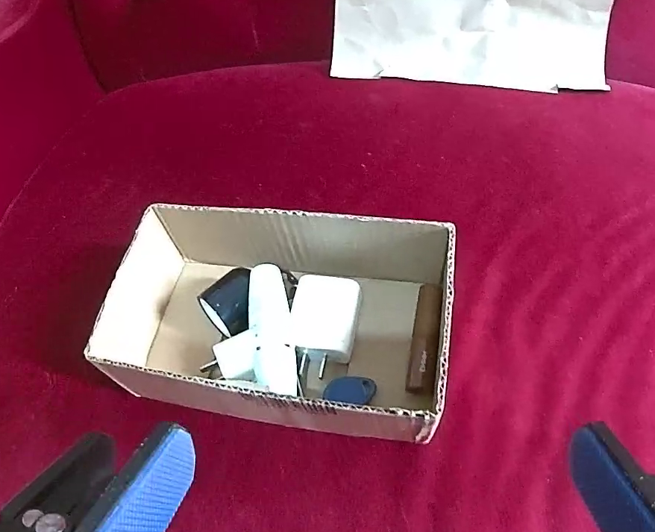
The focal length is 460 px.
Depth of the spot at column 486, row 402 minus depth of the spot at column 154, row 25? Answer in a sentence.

I'd say -26.0cm.

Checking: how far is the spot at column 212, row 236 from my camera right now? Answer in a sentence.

That's 32.9cm.

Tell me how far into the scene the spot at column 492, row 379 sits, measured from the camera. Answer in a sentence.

It's roughly 27.7cm from the lens.

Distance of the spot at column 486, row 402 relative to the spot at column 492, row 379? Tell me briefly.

Roughly 1.6cm in a straight line.

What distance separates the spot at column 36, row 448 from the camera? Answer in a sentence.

It's about 29.2cm away.

